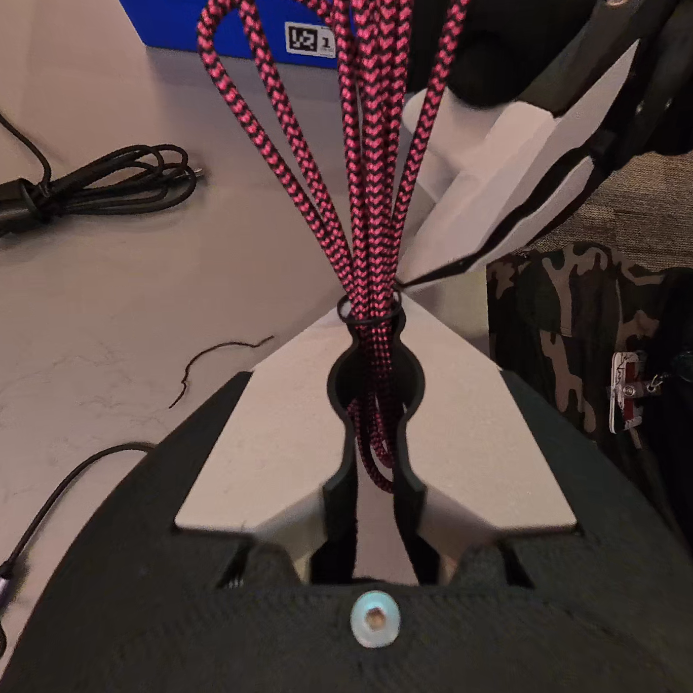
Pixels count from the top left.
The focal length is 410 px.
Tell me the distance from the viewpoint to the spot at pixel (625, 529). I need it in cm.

6.0 centimeters

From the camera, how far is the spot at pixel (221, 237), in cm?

32.6 centimeters

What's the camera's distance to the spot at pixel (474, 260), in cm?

13.3 centimeters

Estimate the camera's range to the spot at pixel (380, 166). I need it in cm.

9.1 centimeters

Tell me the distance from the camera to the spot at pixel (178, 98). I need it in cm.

33.7 centimeters

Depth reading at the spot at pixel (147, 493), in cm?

7.2 centimeters

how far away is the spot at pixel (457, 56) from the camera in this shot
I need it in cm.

13.8 centimeters

